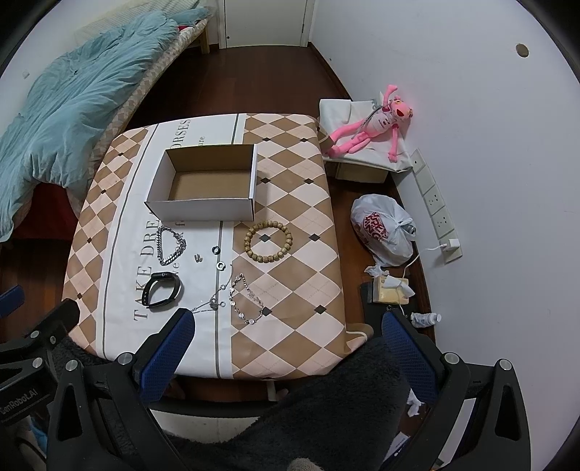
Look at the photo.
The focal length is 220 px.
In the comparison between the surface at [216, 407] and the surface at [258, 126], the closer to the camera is the surface at [216, 407].
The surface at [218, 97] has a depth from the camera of 119.7 centimeters.
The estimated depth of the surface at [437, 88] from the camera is 49.6 centimeters.
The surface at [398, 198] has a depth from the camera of 89.9 centimeters.
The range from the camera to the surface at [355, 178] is 88.9 centimeters.
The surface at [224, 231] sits 37.3 centimeters from the camera.
